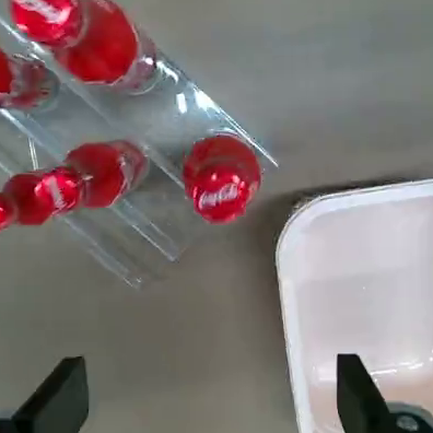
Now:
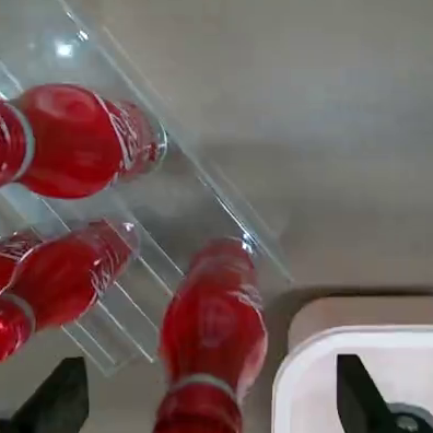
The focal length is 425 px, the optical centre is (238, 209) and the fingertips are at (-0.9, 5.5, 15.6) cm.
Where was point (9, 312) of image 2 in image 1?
[73, 173]
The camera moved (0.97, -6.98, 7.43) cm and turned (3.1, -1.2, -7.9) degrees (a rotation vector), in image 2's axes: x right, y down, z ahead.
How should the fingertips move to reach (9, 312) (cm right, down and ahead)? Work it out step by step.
In image 1: (73, 173)
Lens distortion: small
Without the rotation = (73, 173) rotated by (-3.1, 1.2, 7.9) degrees = (89, 175)
Shift in y = 175 - 312 = -137 px
Pixels from centre = 175 - 209 = -34 px
Depth = (focal length · move down - pixels from centre · move ahead) / shift = (425 · (-6.98) - (-34) · 7.43) / (-137) = (-2966.5 - (-252.62)) / (-137) = -2713.88 / (-137) = 19.8 cm
Right of the camera ≈ -10.8 cm
Down from the camera ≈ 4.9 cm
From the fingertips = (right, down, depth) - fingertips = (-10.8, 4.9, 19.8) - (-0.9, 5.5, 15.6) = (-9.9, -0.6, 4.2) cm
Would closing now pinch that exact spot? no
